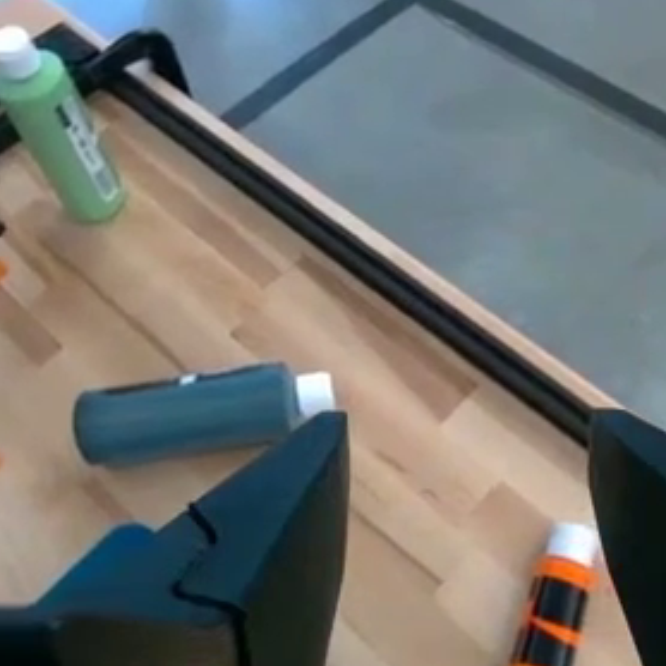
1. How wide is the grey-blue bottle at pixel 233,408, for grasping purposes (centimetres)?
About 4.7 centimetres, judging by the image.
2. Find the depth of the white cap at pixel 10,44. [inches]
Close to 20.0 inches.
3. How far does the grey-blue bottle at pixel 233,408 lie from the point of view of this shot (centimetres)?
It's about 49.0 centimetres away.
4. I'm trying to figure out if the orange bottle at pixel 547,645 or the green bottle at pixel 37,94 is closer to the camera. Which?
The orange bottle is nearer.
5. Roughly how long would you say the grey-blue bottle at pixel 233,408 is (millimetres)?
Probably 162 millimetres.
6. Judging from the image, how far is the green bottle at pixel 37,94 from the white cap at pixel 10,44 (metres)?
Best guess: 0.034 metres.
